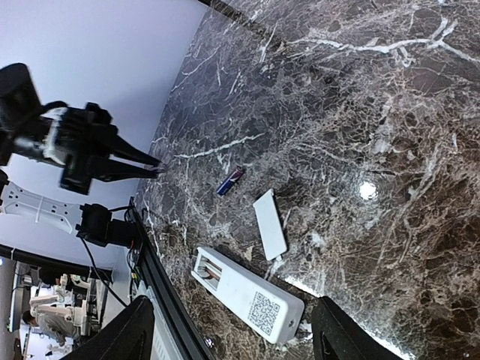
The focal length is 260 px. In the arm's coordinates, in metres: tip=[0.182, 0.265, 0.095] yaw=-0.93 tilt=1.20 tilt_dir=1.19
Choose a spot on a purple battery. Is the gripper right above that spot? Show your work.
Purple battery: pixel (235, 175)
Spot straight below the gripper: (348, 299)
Error right in the image ≈ -0.114 m
Error up in the image ≈ 0.137 m
Image right, in the arm's axes = (cos(yaw), sin(yaw)) = (cos(-0.93), sin(-0.93)) = (0.598, -0.802)
Image up, in the arm's axes = (-sin(yaw), cos(yaw)) = (0.802, 0.598)
Move = error right × image right + error up × image up = -0.114 × (0.598, -0.802) + 0.137 × (0.802, 0.598) = (0.042, 0.173) m
Goal = tip + move = (0.182, 0.265) + (0.042, 0.173) = (0.224, 0.438) m
Distance to move = √(0.042² + 0.173²) = 0.178 m
Lined up (within 0.02 m)? 0.178 ≥ 0.02, so no
